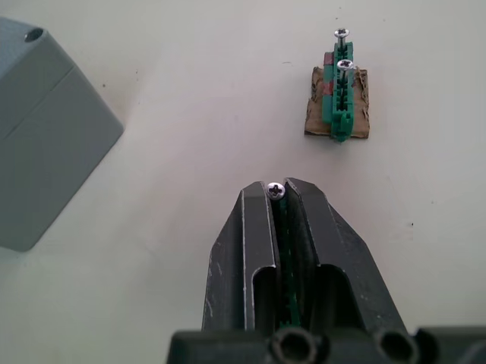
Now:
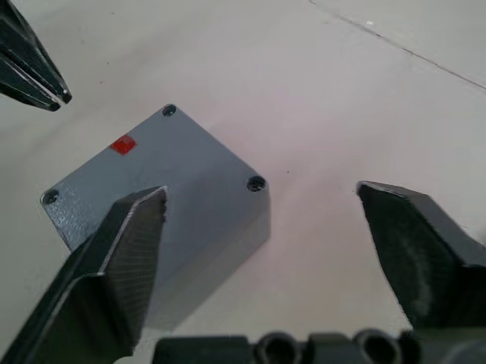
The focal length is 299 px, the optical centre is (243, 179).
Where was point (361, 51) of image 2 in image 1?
out of view
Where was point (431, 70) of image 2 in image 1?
out of view
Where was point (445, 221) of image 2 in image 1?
on the gripper
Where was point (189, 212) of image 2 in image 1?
out of view
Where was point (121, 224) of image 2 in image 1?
on the gripper
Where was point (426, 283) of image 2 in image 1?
on the gripper
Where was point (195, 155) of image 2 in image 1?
out of view
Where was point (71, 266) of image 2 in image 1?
on the gripper
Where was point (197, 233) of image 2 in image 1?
out of view
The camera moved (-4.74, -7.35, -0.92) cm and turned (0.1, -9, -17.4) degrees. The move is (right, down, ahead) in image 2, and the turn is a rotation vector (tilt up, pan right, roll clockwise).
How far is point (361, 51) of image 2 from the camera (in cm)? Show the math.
Same point in image 1: out of view, so can't triangulate
Depth ≈ 23.7 cm
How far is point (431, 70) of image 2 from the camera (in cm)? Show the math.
Same point in image 1: out of view, so can't triangulate
Depth ≈ 21.5 cm
